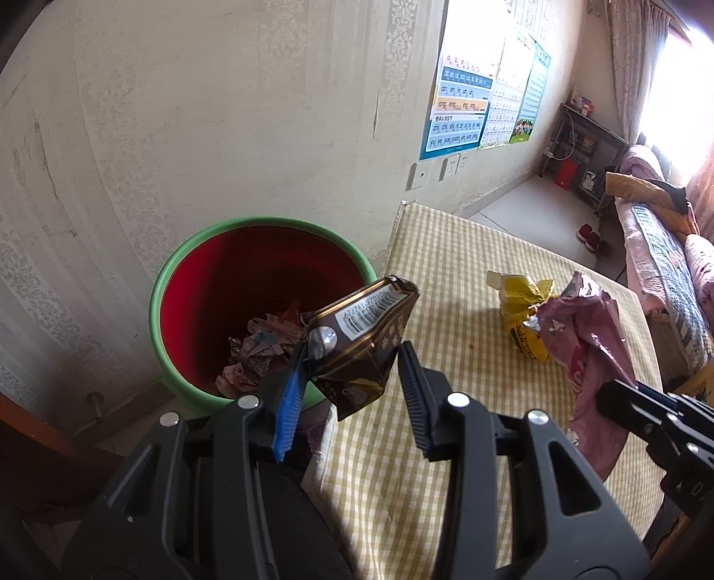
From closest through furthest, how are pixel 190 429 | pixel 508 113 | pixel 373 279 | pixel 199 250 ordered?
pixel 190 429
pixel 373 279
pixel 199 250
pixel 508 113

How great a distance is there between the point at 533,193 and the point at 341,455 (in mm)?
2091

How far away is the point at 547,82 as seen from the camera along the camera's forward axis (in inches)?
39.48

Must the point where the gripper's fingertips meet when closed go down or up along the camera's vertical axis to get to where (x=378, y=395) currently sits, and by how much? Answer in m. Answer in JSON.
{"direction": "down", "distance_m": 0.018}

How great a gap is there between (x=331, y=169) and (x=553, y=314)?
0.51 meters

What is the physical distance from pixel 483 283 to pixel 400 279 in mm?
248

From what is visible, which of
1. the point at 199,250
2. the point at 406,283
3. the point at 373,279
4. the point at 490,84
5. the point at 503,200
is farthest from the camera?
the point at 503,200

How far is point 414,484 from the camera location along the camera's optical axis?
0.17 m

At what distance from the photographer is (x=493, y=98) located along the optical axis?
75.5cm

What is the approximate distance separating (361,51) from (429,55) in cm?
21.5

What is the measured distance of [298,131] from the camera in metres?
0.42

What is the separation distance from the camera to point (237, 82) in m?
0.29

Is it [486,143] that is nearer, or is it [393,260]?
[393,260]

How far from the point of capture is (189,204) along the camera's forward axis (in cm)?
36.7

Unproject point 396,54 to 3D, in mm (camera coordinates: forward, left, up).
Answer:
(419, -86, 464)

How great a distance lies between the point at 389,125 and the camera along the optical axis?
55.3 cm

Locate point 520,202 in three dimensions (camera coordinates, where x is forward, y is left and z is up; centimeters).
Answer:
(147.6, -105.4, 49.4)

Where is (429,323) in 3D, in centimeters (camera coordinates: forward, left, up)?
(28.2, -7.8, -4.6)

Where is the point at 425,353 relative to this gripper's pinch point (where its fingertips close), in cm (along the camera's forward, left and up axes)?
(12.9, -7.0, -3.7)

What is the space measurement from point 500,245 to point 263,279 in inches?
14.53

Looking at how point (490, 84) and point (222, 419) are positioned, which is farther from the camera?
point (490, 84)

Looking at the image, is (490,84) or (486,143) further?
(486,143)

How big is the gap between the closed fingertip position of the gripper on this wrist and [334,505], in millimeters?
123

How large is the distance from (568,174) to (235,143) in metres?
2.59

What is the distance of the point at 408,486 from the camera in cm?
17.1

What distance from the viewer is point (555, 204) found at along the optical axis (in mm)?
1585

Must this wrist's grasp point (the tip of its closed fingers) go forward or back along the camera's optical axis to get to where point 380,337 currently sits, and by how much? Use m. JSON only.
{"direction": "back", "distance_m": 0.021}
